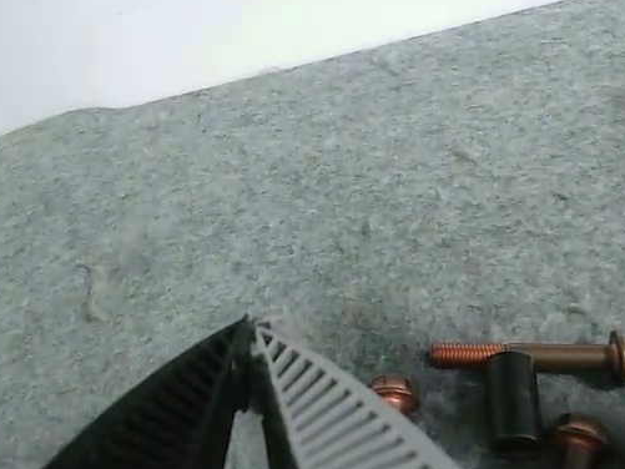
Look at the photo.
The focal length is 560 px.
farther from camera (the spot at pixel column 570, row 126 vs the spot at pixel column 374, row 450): spot at pixel column 570, row 126
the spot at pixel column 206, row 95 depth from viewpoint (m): 0.419
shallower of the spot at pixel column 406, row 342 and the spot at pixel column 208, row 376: spot at pixel column 208, row 376
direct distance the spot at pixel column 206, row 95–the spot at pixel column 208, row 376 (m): 0.345
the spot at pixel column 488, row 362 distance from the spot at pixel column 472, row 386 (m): 0.011
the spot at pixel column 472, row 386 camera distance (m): 0.213
